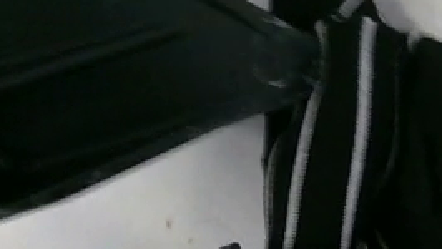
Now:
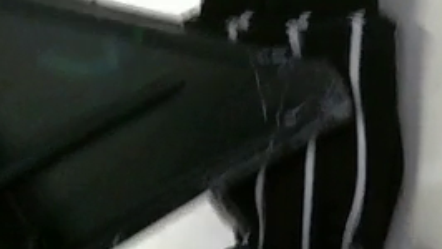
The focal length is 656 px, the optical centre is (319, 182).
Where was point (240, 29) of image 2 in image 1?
moved
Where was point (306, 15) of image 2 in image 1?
moved
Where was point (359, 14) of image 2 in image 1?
moved
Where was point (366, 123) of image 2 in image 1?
moved
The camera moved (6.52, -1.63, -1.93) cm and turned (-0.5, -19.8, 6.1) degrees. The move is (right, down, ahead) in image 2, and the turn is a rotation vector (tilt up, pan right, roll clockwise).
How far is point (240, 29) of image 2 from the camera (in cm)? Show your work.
Same point in image 1: it moved, so can't triangulate
Depth ≈ 14.4 cm
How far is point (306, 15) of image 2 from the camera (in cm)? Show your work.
Same point in image 1: it moved, so can't triangulate
Depth ≈ 14.3 cm
